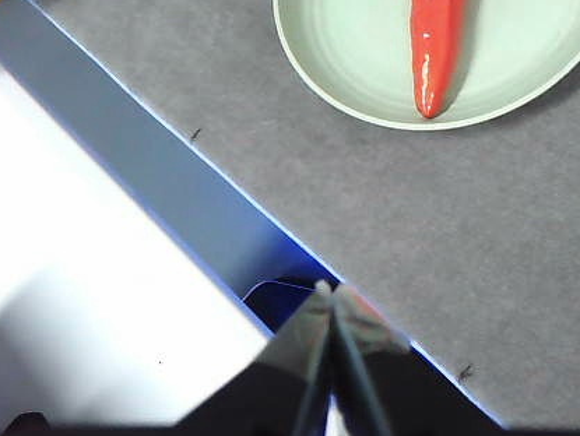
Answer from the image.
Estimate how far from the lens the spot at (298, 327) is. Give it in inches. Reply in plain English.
The distance between the lens and the spot at (298, 327) is 4.3 inches.
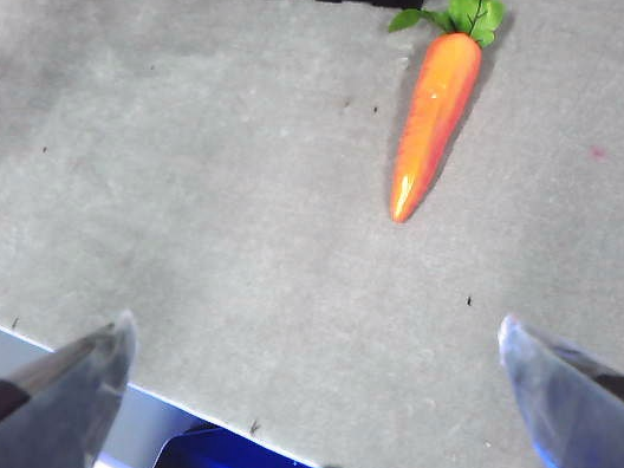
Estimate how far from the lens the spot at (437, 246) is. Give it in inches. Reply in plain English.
The distance between the lens and the spot at (437, 246) is 14.3 inches.
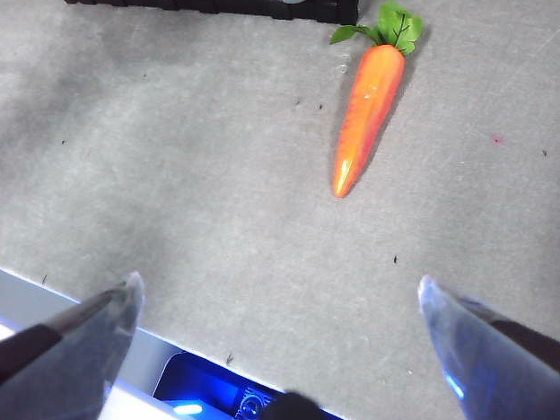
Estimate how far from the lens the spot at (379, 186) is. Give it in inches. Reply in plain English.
The distance between the lens and the spot at (379, 186) is 14.1 inches.
